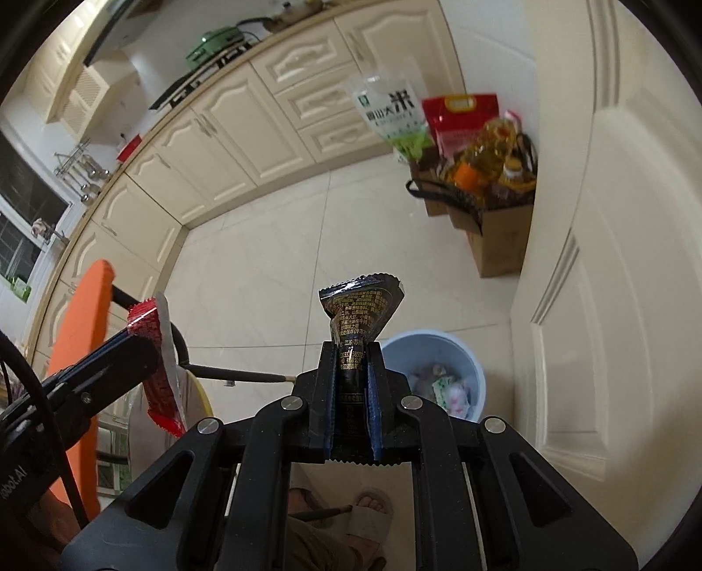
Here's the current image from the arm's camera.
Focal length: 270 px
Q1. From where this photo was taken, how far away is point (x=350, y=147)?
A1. 119.8 centimetres

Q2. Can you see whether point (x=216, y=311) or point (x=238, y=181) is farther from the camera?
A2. Point (x=238, y=181)

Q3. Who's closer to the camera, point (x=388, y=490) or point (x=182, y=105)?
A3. Point (x=388, y=490)

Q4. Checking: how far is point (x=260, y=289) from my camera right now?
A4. 112.2 centimetres

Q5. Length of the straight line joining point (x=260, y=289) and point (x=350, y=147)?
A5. 79.3 centimetres

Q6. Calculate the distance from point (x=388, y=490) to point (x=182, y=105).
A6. 175.2 centimetres

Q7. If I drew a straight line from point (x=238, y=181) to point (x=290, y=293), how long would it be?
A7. 83.3 centimetres

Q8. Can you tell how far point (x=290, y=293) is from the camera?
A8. 104.1 centimetres

